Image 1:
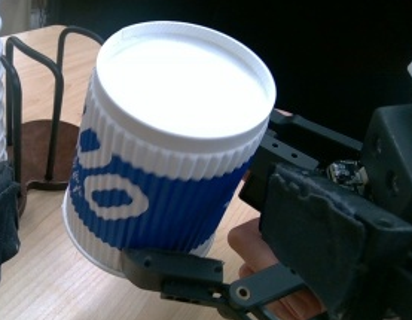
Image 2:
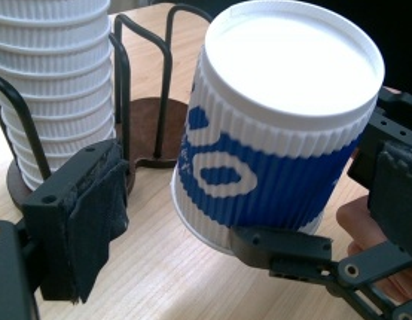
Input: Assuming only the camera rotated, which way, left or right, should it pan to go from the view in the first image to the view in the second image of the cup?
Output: left
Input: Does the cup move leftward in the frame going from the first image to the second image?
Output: no
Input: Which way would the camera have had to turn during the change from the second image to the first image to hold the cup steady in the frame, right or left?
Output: left
